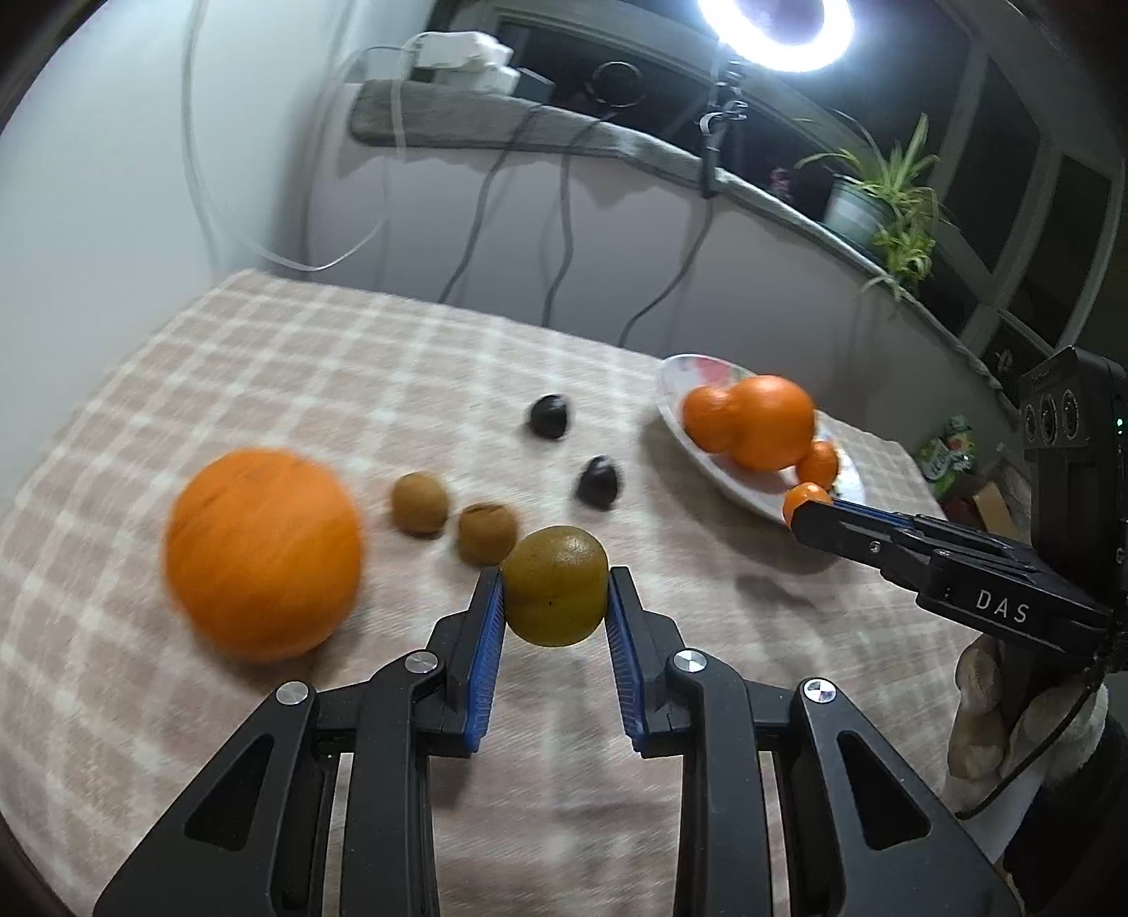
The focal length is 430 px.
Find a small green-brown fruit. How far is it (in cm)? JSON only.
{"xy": [556, 585], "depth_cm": 10.5}
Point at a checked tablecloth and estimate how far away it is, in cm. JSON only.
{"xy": [317, 367], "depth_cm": 23.1}
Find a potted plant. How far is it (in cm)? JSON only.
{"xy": [880, 205], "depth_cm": 42.3}
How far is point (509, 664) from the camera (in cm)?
14.6
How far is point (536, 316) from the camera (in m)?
0.531
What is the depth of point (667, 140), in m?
0.441
